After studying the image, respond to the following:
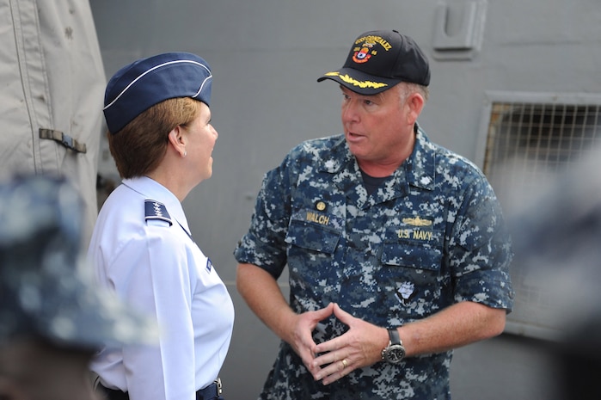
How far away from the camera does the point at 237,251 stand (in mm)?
2232

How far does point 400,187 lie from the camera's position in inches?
82.8

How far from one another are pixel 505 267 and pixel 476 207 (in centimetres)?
20

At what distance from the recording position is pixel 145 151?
5.05ft

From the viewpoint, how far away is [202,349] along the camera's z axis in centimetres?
153

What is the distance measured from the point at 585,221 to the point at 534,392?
1.00 metres

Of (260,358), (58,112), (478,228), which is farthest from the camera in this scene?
(260,358)

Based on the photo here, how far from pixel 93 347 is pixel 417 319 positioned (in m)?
1.48

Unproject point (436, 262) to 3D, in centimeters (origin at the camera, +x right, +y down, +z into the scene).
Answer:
(41, 19, 202)

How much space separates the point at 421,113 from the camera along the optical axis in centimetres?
297

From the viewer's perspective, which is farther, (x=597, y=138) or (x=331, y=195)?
(x=597, y=138)

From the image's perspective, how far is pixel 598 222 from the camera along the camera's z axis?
6.36 ft

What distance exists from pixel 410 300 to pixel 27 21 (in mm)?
1587

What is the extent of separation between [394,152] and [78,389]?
1574 millimetres

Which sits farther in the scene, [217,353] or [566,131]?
[566,131]

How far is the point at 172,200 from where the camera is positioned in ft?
5.16

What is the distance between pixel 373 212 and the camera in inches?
82.6

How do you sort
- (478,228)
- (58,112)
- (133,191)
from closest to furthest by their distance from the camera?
(133,191)
(478,228)
(58,112)

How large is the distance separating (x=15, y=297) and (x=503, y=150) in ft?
8.17

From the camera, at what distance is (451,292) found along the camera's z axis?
82.9 inches

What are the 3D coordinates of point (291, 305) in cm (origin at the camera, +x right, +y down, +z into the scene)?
(-3, 34, 219)

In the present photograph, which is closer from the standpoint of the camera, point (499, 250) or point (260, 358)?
point (499, 250)

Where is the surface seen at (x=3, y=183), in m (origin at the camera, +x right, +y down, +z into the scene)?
(-0.28, -0.02, 0.65)
